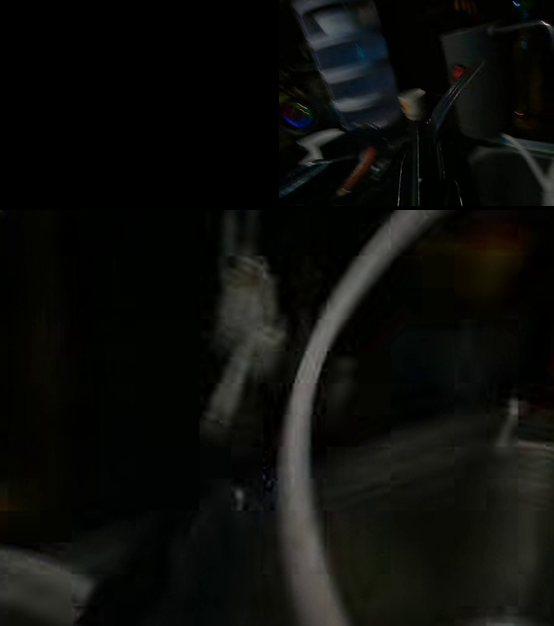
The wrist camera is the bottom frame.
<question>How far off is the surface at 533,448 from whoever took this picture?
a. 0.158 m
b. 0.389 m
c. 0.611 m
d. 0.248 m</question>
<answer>c.</answer>
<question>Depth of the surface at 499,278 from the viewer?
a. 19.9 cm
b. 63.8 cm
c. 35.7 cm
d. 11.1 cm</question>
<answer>b.</answer>
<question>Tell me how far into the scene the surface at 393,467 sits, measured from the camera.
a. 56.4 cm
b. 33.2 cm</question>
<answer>a.</answer>
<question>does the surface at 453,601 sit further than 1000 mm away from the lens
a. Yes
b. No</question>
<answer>b.</answer>
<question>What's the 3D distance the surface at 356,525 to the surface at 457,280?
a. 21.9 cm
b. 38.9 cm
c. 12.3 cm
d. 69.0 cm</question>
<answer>a.</answer>
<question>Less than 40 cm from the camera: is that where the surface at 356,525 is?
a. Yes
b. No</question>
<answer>b.</answer>
